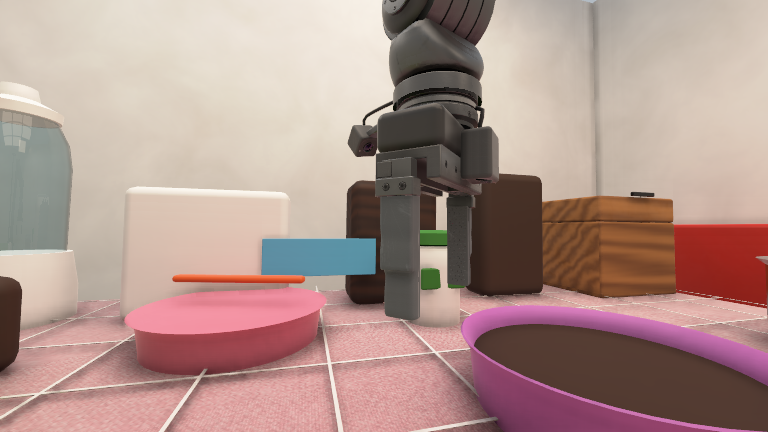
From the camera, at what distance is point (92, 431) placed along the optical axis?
0.265 m

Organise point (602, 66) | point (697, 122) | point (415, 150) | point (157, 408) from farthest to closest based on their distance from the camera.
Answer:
point (602, 66), point (697, 122), point (157, 408), point (415, 150)

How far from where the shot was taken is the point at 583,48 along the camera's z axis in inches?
74.60

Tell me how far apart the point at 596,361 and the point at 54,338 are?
782 millimetres

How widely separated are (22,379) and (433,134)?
1.798 ft

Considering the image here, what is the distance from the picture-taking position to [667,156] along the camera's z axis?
4.954ft

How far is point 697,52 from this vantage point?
140.1cm

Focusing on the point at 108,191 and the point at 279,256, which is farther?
the point at 108,191

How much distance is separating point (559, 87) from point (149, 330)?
2220 millimetres

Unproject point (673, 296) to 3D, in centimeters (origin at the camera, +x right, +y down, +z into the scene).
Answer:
(81.5, 22.7, 83.4)

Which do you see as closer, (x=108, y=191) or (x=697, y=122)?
(x=108, y=191)

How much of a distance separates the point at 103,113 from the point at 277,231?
1.211 metres

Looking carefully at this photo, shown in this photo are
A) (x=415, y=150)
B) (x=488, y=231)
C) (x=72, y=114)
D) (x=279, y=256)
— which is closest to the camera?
(x=415, y=150)

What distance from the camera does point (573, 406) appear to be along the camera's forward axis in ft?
0.707

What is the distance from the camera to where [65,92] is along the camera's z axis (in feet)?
3.939

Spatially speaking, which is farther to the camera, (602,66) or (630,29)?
(602,66)

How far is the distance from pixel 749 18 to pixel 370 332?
1.994 meters

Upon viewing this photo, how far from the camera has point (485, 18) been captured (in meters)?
0.229

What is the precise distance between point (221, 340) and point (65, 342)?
1.028ft

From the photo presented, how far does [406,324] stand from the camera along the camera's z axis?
1.791 feet

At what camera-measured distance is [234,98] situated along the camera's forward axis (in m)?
1.360

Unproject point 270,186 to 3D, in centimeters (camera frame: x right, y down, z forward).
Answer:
(-53.1, -13.8, 138.6)

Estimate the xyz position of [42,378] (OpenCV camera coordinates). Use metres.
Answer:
(-0.409, 0.195, 0.355)
